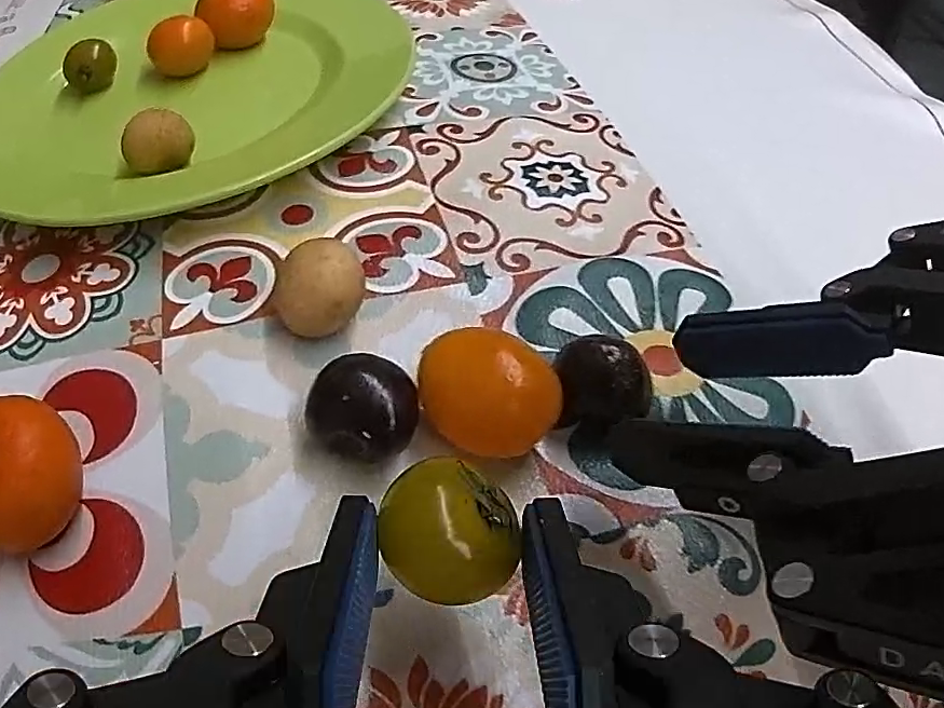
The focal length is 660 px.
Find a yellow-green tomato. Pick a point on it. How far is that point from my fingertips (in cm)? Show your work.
Where the fingertips would meet: pixel (447, 521), depth ≈ 13.1 cm
Yellow-green tomato: pixel (447, 528), depth ≈ 11.6 cm
Forward = object depth − fingertip depth = 11.6 − 13.1 = -1.5 cm
Right of the fingertips ≈ 0.0 cm
Down from the fingertips ≈ -0.3 cm
Straight-line distance = √(forward² + right² + down²) = √((-1.5)² + 0.0² + (-0.3)²) = 1.5 cm
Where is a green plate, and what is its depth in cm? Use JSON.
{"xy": [33, 148], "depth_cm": 24.3}
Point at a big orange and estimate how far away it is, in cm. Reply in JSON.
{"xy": [10, 454], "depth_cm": 13.3}
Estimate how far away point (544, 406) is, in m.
0.163
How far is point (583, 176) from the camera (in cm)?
25.5
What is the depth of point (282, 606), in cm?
8.9
